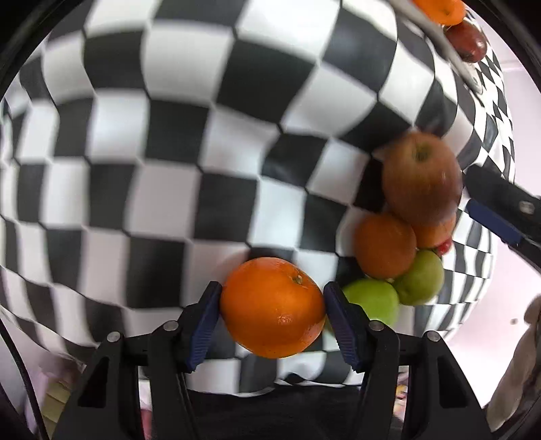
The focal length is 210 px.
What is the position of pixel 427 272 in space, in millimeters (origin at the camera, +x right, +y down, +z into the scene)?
(131, 36, 135)

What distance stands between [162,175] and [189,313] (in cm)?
6.9

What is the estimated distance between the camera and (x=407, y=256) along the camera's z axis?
0.411 feet

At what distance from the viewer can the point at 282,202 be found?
4.95 inches

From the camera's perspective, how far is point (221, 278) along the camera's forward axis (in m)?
0.12

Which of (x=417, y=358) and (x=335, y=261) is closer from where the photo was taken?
(x=417, y=358)

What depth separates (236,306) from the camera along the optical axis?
0.09 meters

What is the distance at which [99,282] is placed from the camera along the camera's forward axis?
0.275 feet

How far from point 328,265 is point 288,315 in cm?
6.6

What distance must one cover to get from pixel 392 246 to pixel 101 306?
0.19 metres

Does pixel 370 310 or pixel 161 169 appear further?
pixel 370 310

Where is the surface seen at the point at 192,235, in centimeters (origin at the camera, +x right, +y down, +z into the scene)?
(-4.3, 0.3, 10.7)

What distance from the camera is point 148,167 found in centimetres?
9.1

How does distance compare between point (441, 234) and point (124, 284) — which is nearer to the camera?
point (124, 284)

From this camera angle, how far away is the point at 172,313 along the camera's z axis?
105 mm

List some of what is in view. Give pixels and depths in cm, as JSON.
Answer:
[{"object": "green apple", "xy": [370, 299], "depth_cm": 13.0}]

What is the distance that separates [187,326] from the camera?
73mm

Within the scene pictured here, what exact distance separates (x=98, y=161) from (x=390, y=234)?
0.598ft
